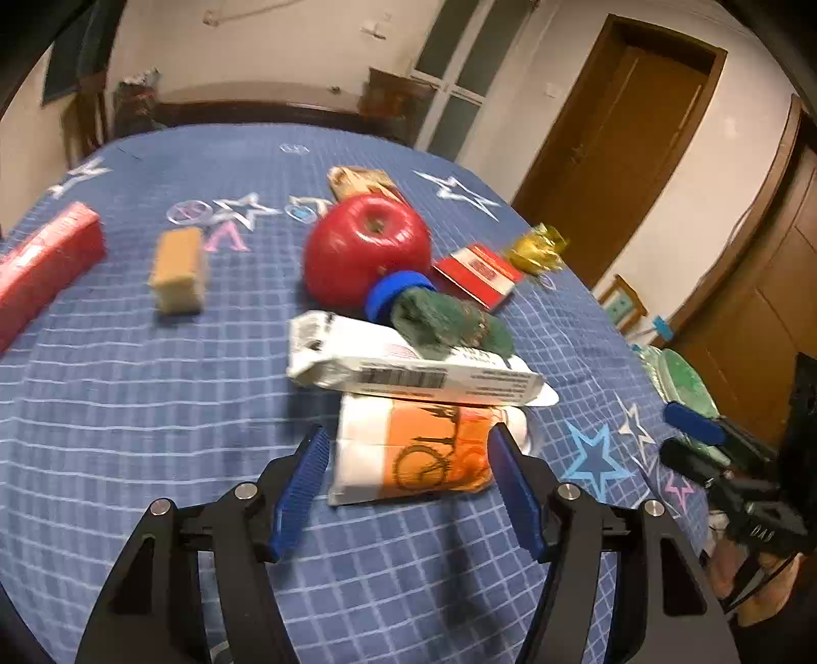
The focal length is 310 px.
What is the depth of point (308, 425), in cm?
15.0
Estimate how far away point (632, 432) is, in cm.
24.2
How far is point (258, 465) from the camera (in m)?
0.13
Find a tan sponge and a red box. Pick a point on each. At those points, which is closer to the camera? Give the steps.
Tan sponge: at (177, 280), depth ≈ 14.2 cm
Red box: at (475, 273), depth ≈ 27.0 cm
Compare the depths: 14.2 < 27.0
Closer to the camera: tan sponge
